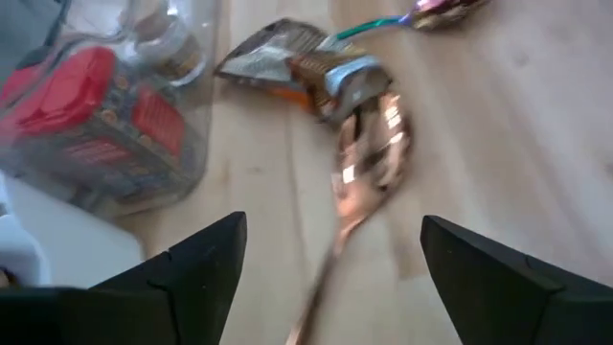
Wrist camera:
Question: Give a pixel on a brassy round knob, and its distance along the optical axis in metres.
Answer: I don't see a brassy round knob.

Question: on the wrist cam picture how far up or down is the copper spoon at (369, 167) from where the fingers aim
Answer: In the gripper frame, the vertical correction needed to align with the copper spoon at (369, 167) is 0.005 m up.

